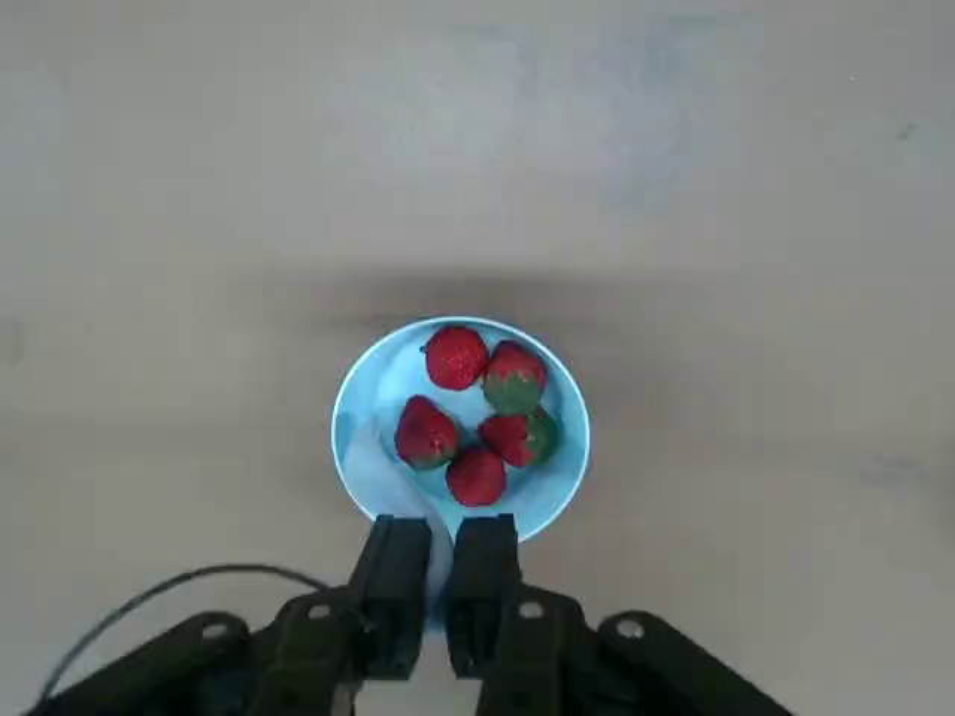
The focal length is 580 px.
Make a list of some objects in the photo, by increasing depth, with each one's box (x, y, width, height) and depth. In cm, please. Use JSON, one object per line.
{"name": "red strawberry", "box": [483, 340, 65, 75], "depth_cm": 27.0}
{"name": "red strawberry", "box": [424, 325, 65, 66], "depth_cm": 27.0}
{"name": "red strawberry", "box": [479, 406, 78, 61], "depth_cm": 28.1}
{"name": "red strawberry", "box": [395, 395, 65, 76], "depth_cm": 28.6}
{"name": "red strawberry", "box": [446, 446, 60, 61], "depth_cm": 28.8}
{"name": "light blue bowl", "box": [331, 316, 258, 225], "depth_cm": 29.1}

